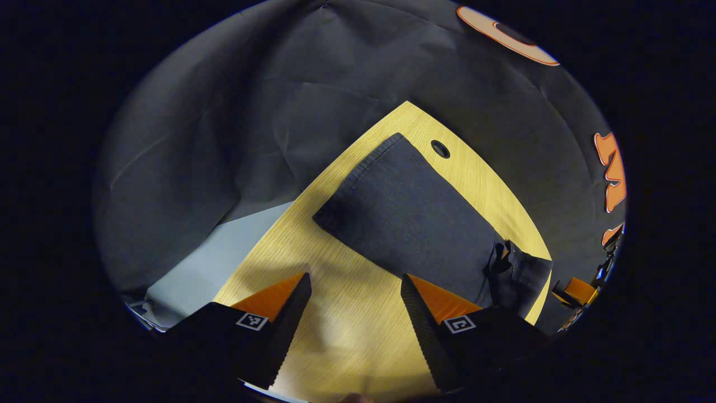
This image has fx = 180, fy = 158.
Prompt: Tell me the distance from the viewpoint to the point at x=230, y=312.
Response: 6.2 cm

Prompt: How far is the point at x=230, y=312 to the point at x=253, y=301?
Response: 2.4 cm

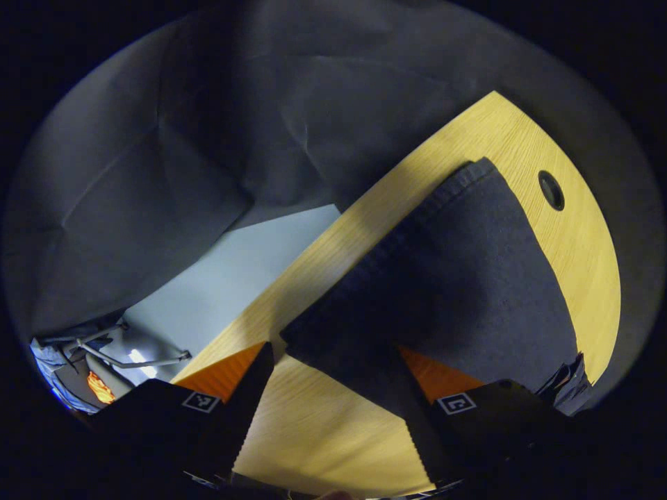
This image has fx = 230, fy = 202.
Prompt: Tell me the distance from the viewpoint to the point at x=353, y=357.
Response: 12.7 cm

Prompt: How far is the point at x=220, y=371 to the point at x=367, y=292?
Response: 9.9 cm

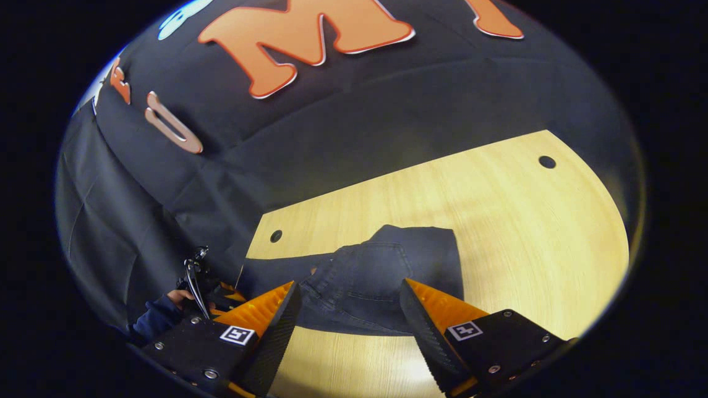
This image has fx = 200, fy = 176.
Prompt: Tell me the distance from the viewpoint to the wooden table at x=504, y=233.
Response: 30.4 cm

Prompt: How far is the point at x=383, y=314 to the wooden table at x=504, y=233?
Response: 29.0 cm

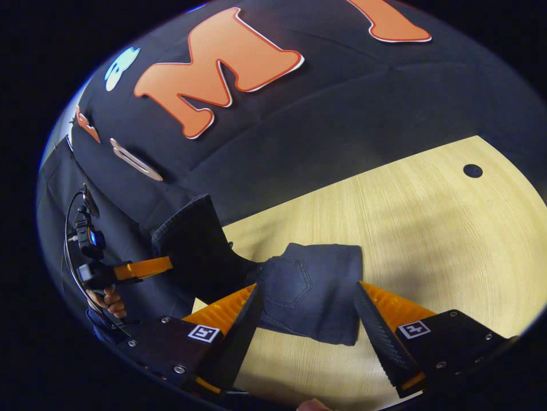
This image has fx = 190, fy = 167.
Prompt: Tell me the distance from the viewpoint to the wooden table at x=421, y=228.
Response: 27.2 cm

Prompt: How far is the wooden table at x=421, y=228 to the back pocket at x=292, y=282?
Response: 30.4 cm

